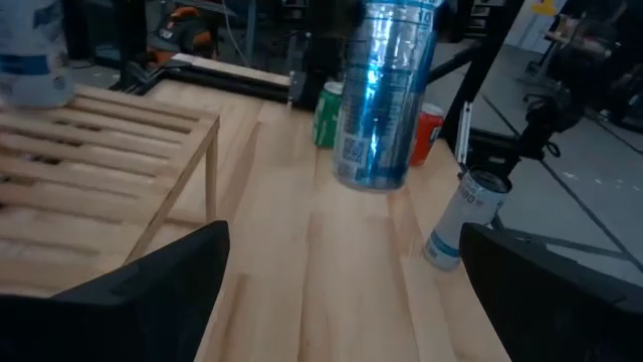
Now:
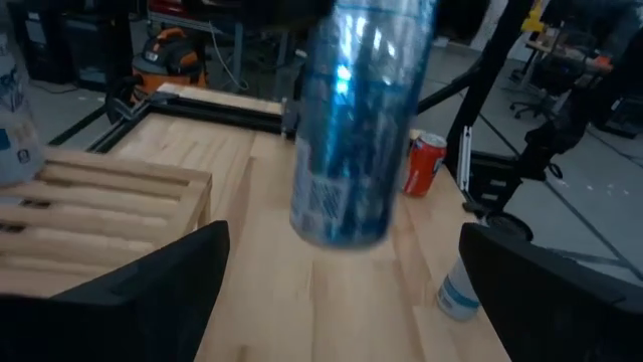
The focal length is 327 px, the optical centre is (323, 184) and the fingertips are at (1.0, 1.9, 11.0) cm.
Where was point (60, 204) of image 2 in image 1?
[88, 127]
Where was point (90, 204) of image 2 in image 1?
[111, 129]
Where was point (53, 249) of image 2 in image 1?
[70, 163]
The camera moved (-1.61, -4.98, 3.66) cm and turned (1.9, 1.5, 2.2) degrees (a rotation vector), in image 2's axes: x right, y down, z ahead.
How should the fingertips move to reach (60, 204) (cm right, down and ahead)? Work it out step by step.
Match in image 1: (88, 127)
Lens distortion: small
Without the rotation = (88, 127) rotated by (-1.9, -1.5, -2.2) degrees = (74, 146)
Disparity in y = 146 − 204 = -58 px
Pixels from centre = 146 − 184 = -38 px
Depth = (focal length × move down − pixels from centre × move ahead) / disparity = (327 × (-4.98) − (-38) × 3.66) / (-58) = (-1628.46 − (-139.08)) / (-58) = -1489.38 / (-58) = 25.7 cm
Right of the camera ≈ -21.0 cm
Down from the camera ≈ 1.6 cm
Offset = (right, down, depth) − fingertips = (-21.0, 1.6, 25.7) − (1.0, 1.9, 11.0) = (-22.0, -0.3, 14.7) cm
If I closed now, would that point be between the fingertips? no
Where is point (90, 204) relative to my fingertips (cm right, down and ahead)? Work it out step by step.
Match in image 1: (111, 129)
Lens distortion: small
Without the rotation = (111, 129) rotated by (-1.9, -1.5, -2.2) degrees = (98, 148)
Disparity in y = 148 − 204 = -56 px
Pixels from centre = 148 − 184 = -36 px
Depth = (focal length × move down − pixels from centre × move ahead) / disparity = (327 × (-4.98) − (-36) × 3.66) / (-56) = (-1628.46 − (-131.76)) / (-56) = -1496.7 / (-56) = 26.7 cm
Right of the camera ≈ -19.3 cm
Down from the camera ≈ 1.7 cm
Offset = (right, down, depth) − fingertips = (-19.3, 1.7, 26.7) − (1.0, 1.9, 11.0) = (-20.3, -0.2, 15.7) cm
If I closed now, would that point be between the fingertips? no
